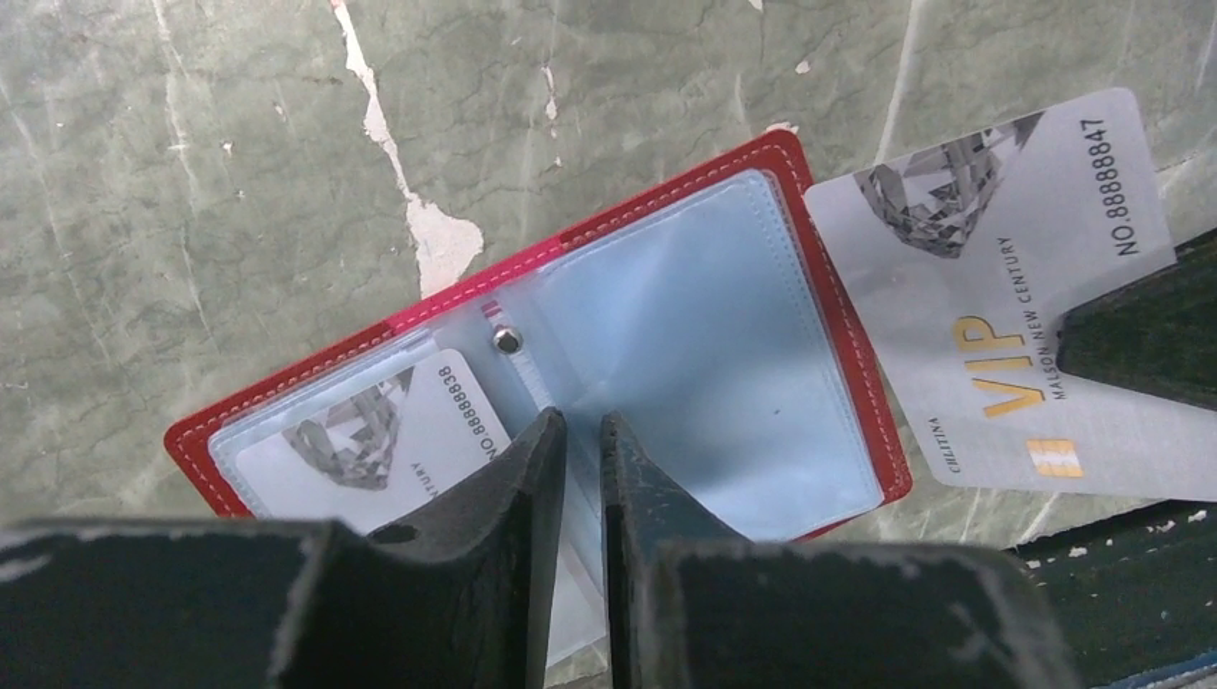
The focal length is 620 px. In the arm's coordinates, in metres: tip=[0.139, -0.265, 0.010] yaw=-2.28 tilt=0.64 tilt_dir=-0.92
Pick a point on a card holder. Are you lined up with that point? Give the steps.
Card holder: at (689, 309)
Going straight down, the gripper lands at: (580, 418)
Error right in the picture ≈ 0.026 m
Error up in the picture ≈ 0.026 m
Picture right, in the arm's axes = (cos(yaw), sin(yaw)) = (cos(-2.28), sin(-2.28)) = (-0.651, -0.759)
Picture up, in the arm's axes = (-sin(yaw), cos(yaw)) = (0.759, -0.651)
Move = error right × picture right + error up × picture up = 0.026 × (-0.651, -0.759) + 0.026 × (0.759, -0.651) = (0.003, -0.037) m
New position = tip + move = (0.139, -0.265) + (0.003, -0.037) = (0.142, -0.302) m
Distance to move = √(0.003² + (-0.037)²) = 0.037 m
Lined up (within 0.02 m)? 0.037 ≥ 0.02, so no
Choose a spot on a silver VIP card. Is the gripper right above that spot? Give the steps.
Silver VIP card: at (990, 273)
Going straight down, the gripper lands at: (580, 418)
Error right in the picture ≈ 0.073 m
Error up in the picture ≈ 0.040 m
Picture right, in the arm's axes = (cos(yaw), sin(yaw)) = (cos(-2.28), sin(-2.28)) = (-0.651, -0.759)
Picture up, in the arm's axes = (-sin(yaw), cos(yaw)) = (0.759, -0.651)
Move = error right × picture right + error up × picture up = 0.073 × (-0.651, -0.759) + 0.040 × (0.759, -0.651) = (-0.017, -0.081) m
New position = tip + move = (0.139, -0.265) + (-0.017, -0.081) = (0.122, -0.346) m
Distance to move = √((-0.017)² + (-0.081)²) = 0.083 m
Lined up (within 0.02 m)? 0.083 ≥ 0.02, so no
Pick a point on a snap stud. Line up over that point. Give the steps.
Snap stud: at (505, 339)
Going straight down, the gripper lands at: (580, 418)
Error right in the picture ≈ -0.017 m
Error up in the picture ≈ 0.020 m
Picture right, in the arm's axes = (cos(yaw), sin(yaw)) = (cos(-2.28), sin(-2.28)) = (-0.651, -0.759)
Picture up, in the arm's axes = (-sin(yaw), cos(yaw)) = (0.759, -0.651)
Move = error right × picture right + error up × picture up = -0.017 × (-0.651, -0.759) + 0.020 × (0.759, -0.651) = (0.026, 0.000) m
New position = tip + move = (0.139, -0.265) + (0.026, 0.000) = (0.165, -0.265) m
Distance to move = √(0.026² + 0.000²) = 0.026 m
Lined up before the move (within 0.02 m)? 0.026 ≥ 0.02, so no
